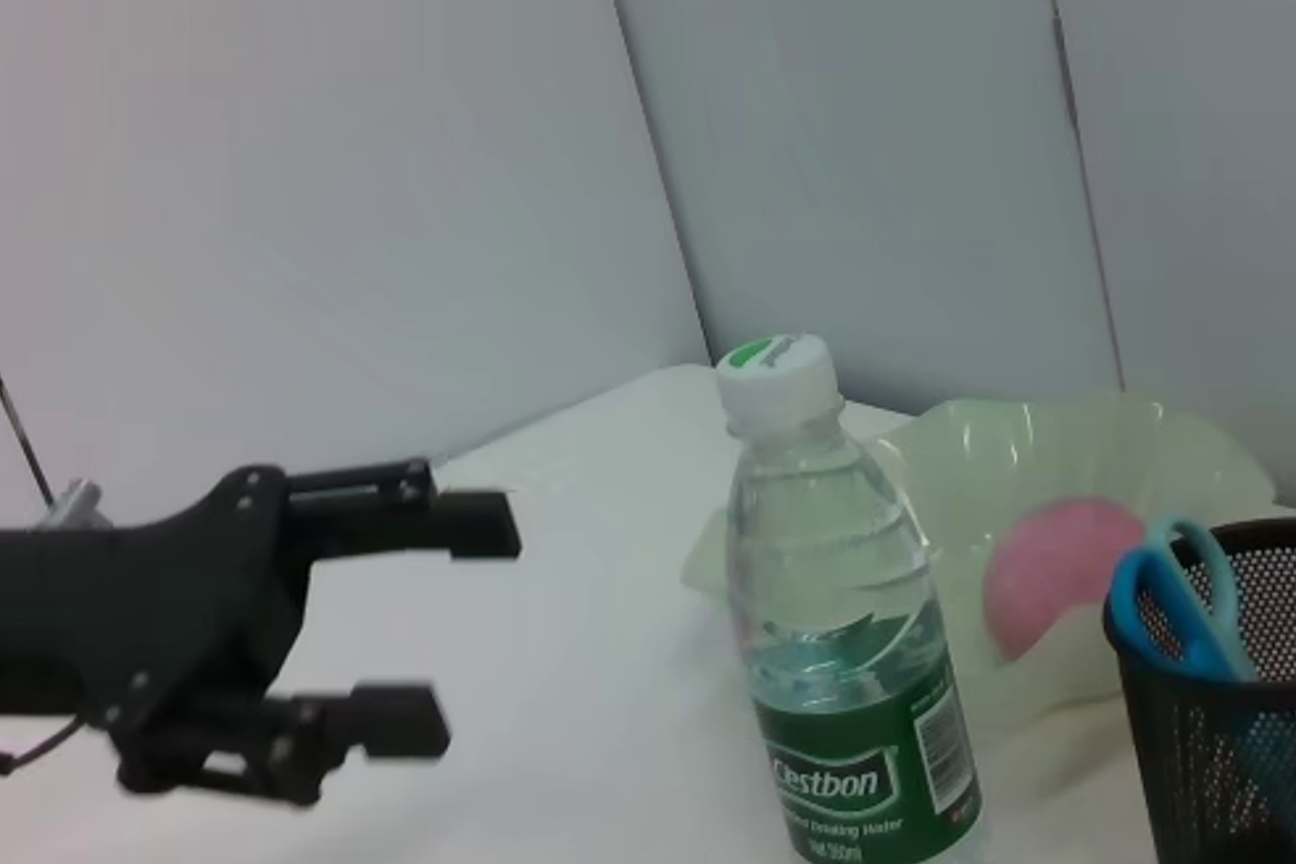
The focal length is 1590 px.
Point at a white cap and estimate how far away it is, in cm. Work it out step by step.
Location: (781, 378)
Edges: (723, 397), (833, 369)
Span in the image = √((833 − 723)² + (397 − 369)²) = 114 px
Real span ≈ 3.0 cm
Distance from the camera = focal length × real span ÷ span in the image = 1590 × 3.0 ÷ 114 = 41.8 cm
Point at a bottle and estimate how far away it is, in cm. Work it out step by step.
Location: (828, 570)
Edges: (746, 663), (938, 615)
Span in the image = √((938 − 746)² + (663 − 615)²) = 198 px
Real span ≈ 5.6 cm
Distance from the camera = focal length × real span ÷ span in the image = 1590 × 5.6 ÷ 198 = 45.0 cm
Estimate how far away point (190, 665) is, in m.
0.397
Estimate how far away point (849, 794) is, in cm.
44.7
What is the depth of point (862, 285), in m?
0.882
